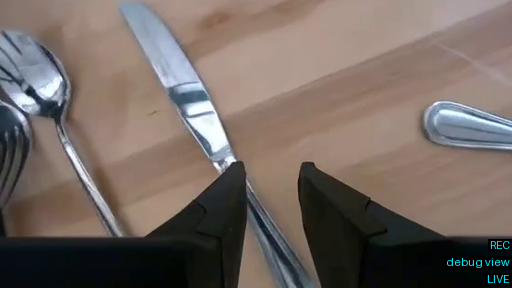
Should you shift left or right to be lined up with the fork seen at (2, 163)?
left
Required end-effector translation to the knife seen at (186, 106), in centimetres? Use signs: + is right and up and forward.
[-4.0, 1.0, 5.7]
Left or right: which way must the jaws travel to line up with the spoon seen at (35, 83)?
left
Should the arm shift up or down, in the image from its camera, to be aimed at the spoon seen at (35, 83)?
up
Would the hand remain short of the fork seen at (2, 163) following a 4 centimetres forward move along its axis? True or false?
True.
